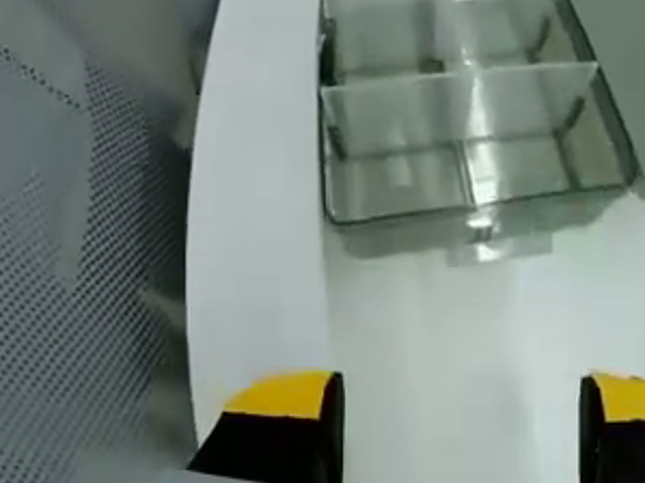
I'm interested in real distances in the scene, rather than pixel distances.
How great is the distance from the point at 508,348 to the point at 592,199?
0.227 ft

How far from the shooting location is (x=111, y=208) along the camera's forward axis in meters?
0.215

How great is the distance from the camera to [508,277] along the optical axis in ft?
0.585

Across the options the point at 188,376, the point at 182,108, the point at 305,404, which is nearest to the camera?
the point at 305,404

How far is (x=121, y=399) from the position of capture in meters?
0.179

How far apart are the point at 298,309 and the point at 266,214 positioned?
0.047 metres

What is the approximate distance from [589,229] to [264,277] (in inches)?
5.75

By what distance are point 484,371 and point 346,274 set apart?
0.229 ft

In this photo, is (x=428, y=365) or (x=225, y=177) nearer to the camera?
(x=428, y=365)

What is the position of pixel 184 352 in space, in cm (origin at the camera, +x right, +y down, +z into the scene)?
(-7.0, 5.5, 21.5)

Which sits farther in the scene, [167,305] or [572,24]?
[167,305]

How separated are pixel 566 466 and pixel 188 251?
0.190 meters

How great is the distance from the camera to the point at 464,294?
0.593 ft

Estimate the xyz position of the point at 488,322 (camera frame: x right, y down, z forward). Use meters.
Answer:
(0.065, 0.034, 0.175)

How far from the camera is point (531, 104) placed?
0.560 feet

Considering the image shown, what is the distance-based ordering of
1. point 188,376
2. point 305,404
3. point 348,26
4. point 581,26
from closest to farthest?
point 305,404, point 581,26, point 188,376, point 348,26

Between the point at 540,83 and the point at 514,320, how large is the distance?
0.321ft

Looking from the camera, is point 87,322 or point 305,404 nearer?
point 305,404

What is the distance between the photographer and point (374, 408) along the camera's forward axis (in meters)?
0.175

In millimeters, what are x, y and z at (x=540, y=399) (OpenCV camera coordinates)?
(81, 66, 160)

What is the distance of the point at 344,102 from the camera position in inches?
6.73

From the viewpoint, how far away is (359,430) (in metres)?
0.174

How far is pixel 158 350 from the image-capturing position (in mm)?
205
